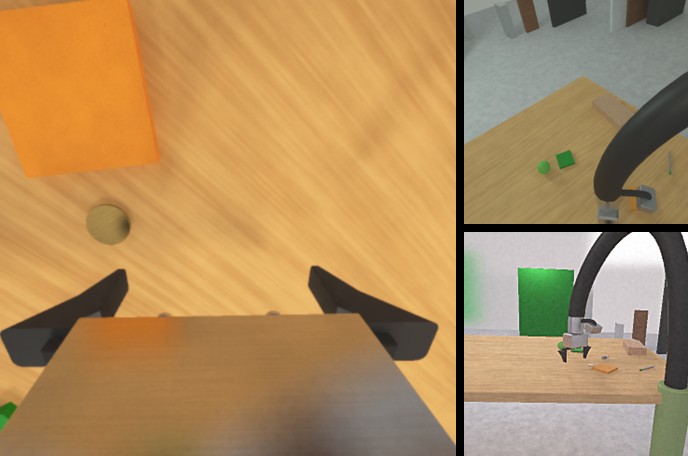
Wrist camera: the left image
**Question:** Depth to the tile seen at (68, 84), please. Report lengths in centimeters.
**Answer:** 11 cm

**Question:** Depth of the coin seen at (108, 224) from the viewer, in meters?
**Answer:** 0.14 m

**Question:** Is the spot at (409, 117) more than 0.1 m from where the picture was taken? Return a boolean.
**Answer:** True

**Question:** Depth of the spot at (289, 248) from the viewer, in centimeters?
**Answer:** 16 cm

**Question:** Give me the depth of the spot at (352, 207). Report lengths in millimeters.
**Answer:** 151 mm

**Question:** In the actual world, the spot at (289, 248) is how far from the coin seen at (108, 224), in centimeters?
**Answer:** 11 cm

